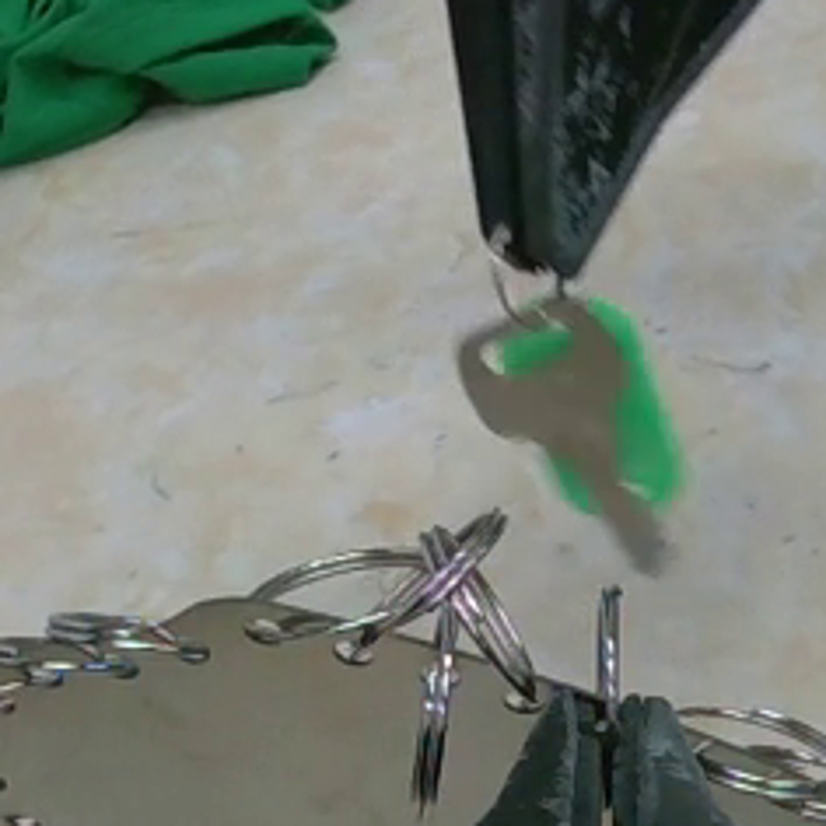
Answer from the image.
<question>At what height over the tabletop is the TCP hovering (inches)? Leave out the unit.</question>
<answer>5.4</answer>
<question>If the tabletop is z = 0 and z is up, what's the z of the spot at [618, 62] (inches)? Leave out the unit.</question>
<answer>6.6</answer>
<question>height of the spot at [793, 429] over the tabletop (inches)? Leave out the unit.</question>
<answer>0.0</answer>
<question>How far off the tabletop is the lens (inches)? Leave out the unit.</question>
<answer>10.0</answer>
